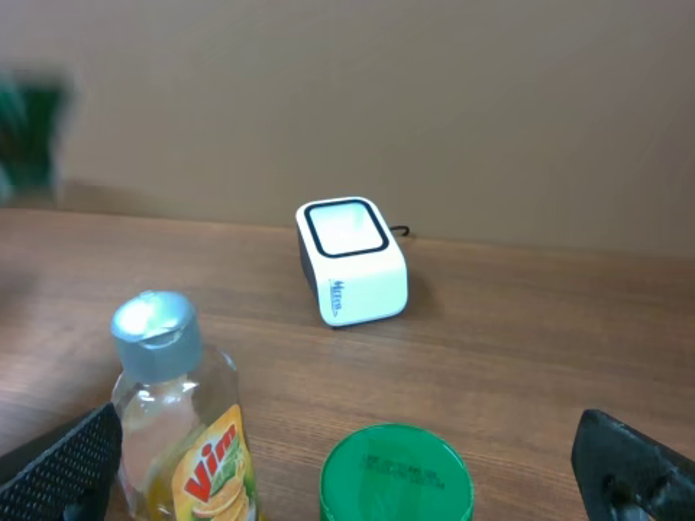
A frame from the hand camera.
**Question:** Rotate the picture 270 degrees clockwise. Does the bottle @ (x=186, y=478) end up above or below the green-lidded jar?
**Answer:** Below.

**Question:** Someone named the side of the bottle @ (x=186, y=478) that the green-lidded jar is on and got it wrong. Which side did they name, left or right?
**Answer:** Left.

